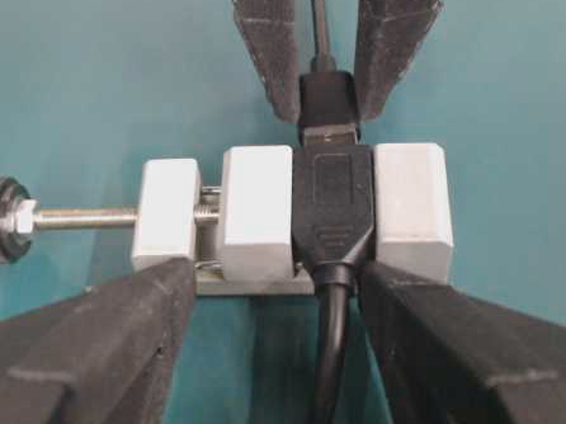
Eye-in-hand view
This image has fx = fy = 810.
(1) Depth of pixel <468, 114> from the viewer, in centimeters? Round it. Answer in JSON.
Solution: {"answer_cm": 20}
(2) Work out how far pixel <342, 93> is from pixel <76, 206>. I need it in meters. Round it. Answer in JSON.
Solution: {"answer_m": 0.07}
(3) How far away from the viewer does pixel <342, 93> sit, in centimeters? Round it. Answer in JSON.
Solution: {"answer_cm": 18}
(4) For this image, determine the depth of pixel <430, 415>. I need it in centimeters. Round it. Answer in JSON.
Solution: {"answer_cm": 12}
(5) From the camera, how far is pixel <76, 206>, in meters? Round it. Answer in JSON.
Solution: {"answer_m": 0.19}
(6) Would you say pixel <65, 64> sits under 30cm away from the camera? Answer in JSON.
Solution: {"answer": true}
